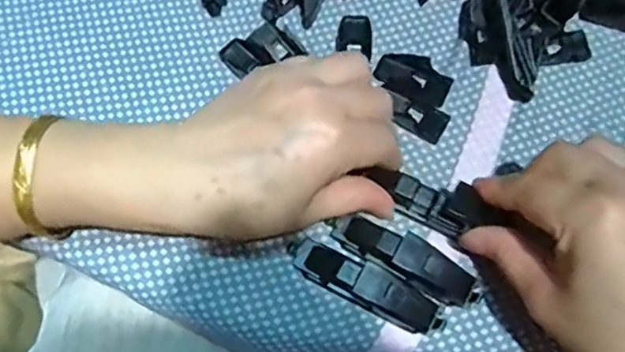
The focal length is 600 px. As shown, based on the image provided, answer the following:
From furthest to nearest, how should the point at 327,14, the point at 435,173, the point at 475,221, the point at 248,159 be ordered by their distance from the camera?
the point at 327,14 → the point at 435,173 → the point at 475,221 → the point at 248,159

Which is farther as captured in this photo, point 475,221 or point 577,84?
point 577,84

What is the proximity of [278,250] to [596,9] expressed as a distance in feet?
0.744

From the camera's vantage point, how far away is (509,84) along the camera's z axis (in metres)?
0.334

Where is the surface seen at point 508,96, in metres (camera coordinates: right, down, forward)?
(0.109, -0.044, 0.332)

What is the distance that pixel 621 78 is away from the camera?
0.339 m

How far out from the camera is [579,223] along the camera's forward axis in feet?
0.732

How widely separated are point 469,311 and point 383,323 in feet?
0.141

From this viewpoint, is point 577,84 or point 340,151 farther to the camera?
point 577,84

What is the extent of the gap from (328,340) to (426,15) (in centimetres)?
19.2

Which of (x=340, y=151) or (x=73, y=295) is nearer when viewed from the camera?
(x=340, y=151)

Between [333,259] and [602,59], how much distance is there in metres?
0.194

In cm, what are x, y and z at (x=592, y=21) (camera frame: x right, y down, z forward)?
(16.1, -8.9, 34.6)

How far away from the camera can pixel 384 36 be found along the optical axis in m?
0.344

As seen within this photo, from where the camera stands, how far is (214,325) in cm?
29.9

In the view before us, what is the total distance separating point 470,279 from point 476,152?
0.071m

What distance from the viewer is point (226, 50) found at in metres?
0.340

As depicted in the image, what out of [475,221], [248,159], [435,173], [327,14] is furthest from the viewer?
[327,14]

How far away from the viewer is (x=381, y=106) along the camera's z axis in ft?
0.913

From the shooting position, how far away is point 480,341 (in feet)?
0.957

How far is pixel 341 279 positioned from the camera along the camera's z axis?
0.291 m

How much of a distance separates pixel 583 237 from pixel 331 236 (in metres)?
0.122

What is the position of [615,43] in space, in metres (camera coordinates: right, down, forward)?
(0.174, -0.076, 0.344)
